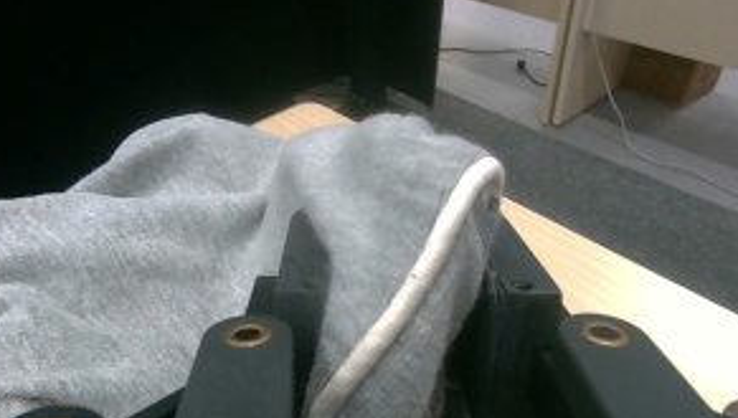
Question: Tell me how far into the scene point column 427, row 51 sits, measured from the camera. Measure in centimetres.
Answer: 156.0

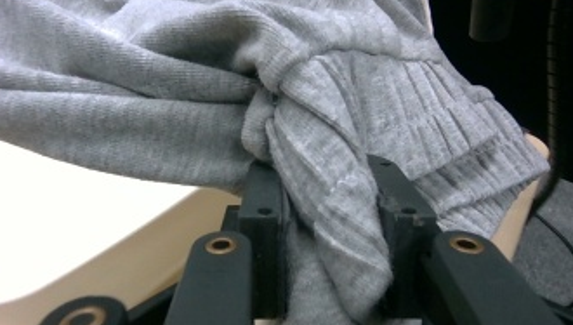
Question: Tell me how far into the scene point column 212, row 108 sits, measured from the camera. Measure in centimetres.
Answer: 10.2

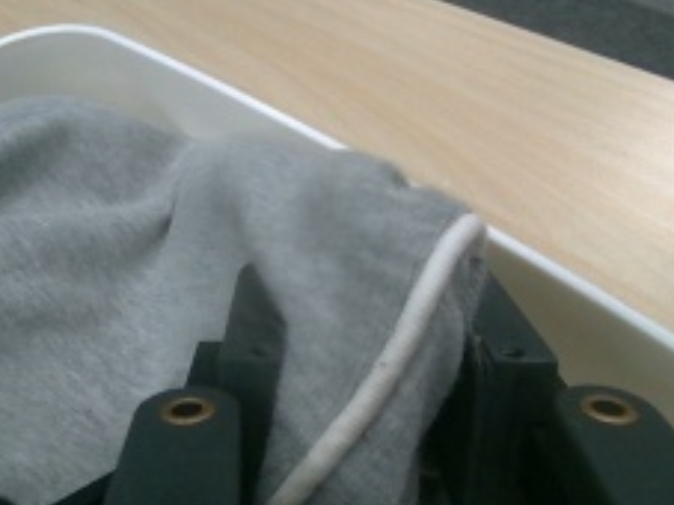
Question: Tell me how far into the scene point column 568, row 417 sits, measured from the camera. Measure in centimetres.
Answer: 7.2

